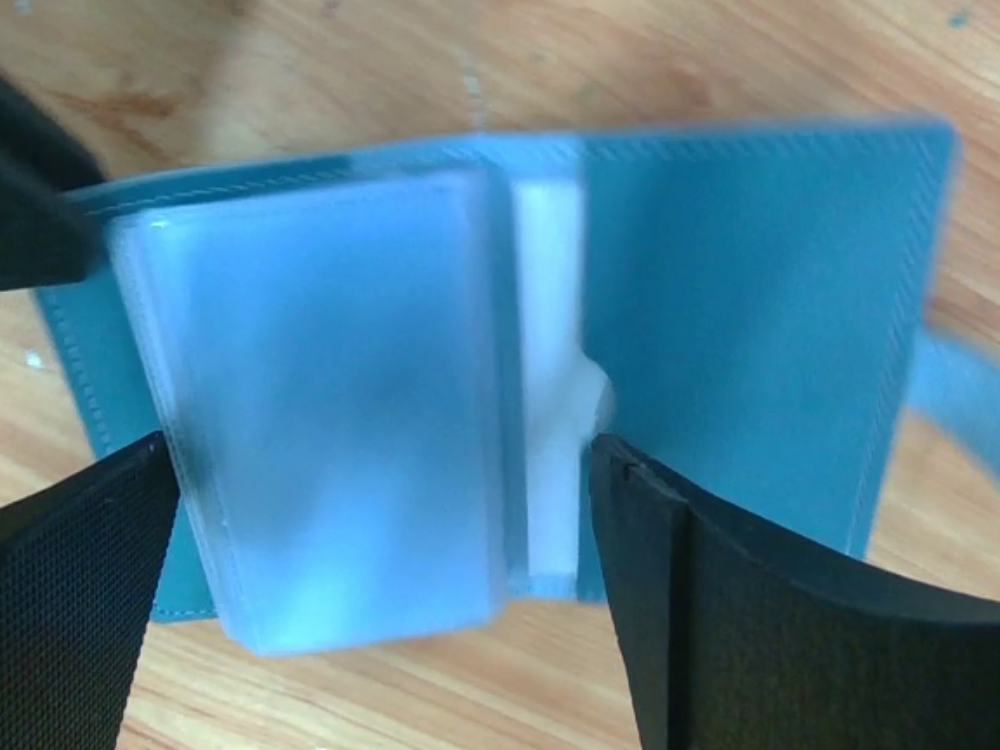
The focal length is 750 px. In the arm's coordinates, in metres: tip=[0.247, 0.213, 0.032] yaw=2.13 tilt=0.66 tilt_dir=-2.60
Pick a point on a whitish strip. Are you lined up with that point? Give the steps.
Whitish strip: at (547, 292)
Spot straight below the gripper: (385, 454)
Error right in the picture ≈ 0.031 m
Error up in the picture ≈ 0.033 m
Picture right, in the arm's axes = (cos(yaw), sin(yaw)) = (cos(2.13), sin(2.13)) = (-0.531, 0.848)
Picture up, in the arm's axes = (-sin(yaw), cos(yaw)) = (-0.848, -0.531)
Move = error right × picture right + error up × picture up = 0.031 × (-0.531, 0.848) + 0.033 × (-0.848, -0.531) = (-0.044, 0.009) m
New position = tip + move = (0.247, 0.213) + (-0.044, 0.009) = (0.203, 0.222) m
Distance to move = √((-0.044)² + 0.009²) = 0.045 m
Lined up (within 0.02 m)? 0.045 ≥ 0.02, so no
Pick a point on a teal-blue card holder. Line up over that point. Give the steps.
Teal-blue card holder: at (743, 309)
Spot straight below the gripper: (385, 454)
Error right in the picture ≈ 0.068 m
Error up in the picture ≈ 0.029 m
Picture right, in the arm's axes = (cos(yaw), sin(yaw)) = (cos(2.13), sin(2.13)) = (-0.531, 0.848)
Picture up, in the arm's axes = (-sin(yaw), cos(yaw)) = (-0.848, -0.531)
Move = error right × picture right + error up × picture up = 0.068 × (-0.531, 0.848) + 0.029 × (-0.848, -0.531) = (-0.061, 0.042) m
New position = tip + move = (0.247, 0.213) + (-0.061, 0.042) = (0.186, 0.255) m
Distance to move = √((-0.061)² + 0.042²) = 0.074 m
Lined up already (within 0.02 m)? 0.074 ≥ 0.02, so no
